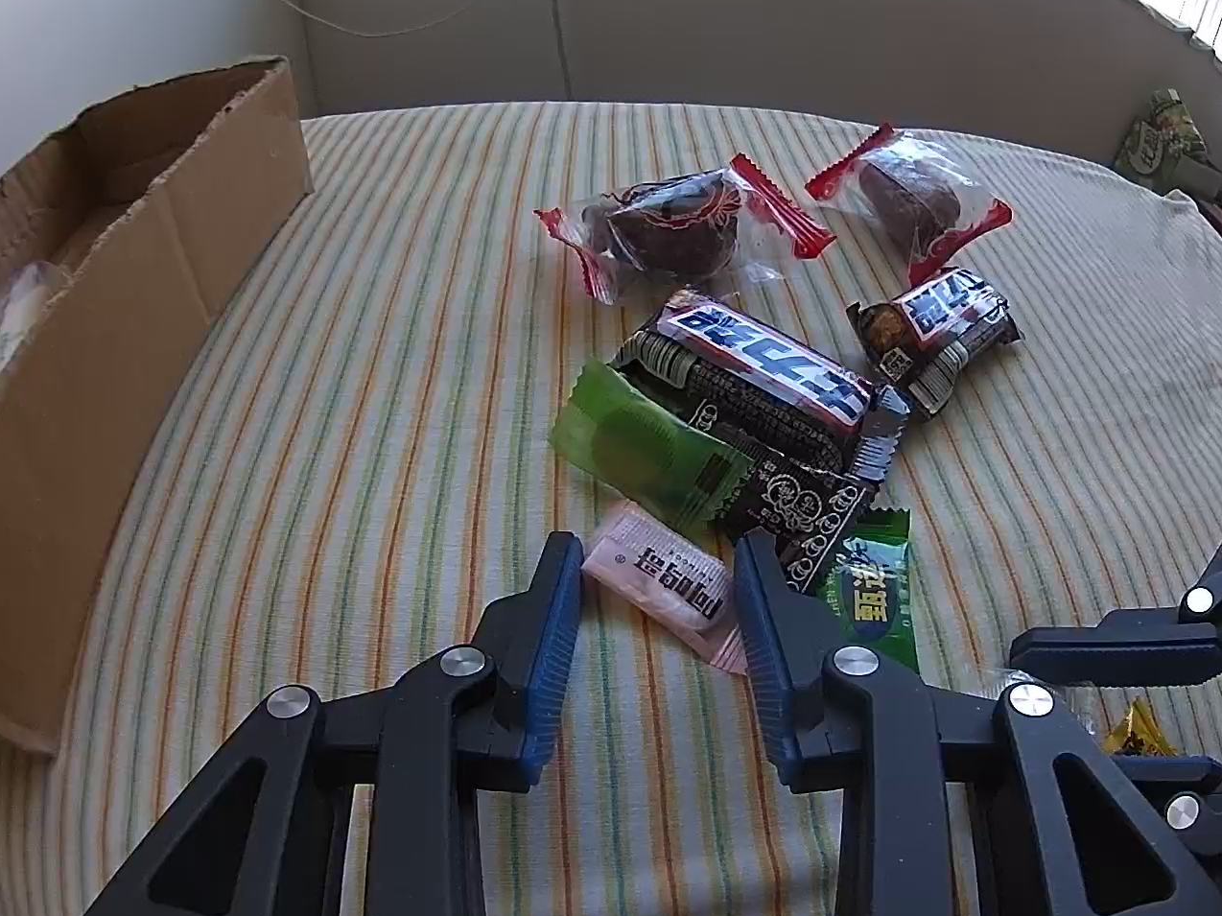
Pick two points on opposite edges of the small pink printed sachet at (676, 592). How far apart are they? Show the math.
Physical span ≈ 1.7 cm
Edge pixels: (656, 620), (705, 553)
Span in the image = √((705 - 656)² + (620 - 553)²) = 83 px
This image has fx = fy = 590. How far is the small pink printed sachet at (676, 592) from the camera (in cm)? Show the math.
Distance from the camera = focal length × physical span / span in the image = 590 × 1.7 / 83 = 12.1 cm
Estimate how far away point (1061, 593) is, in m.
0.13
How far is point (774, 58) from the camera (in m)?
0.58
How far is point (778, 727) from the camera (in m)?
0.07
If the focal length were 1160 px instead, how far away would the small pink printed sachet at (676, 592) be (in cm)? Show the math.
Distance from the camera = focal length × physical span / span in the image = 1160 × 1.7 / 83 = 23.8 cm
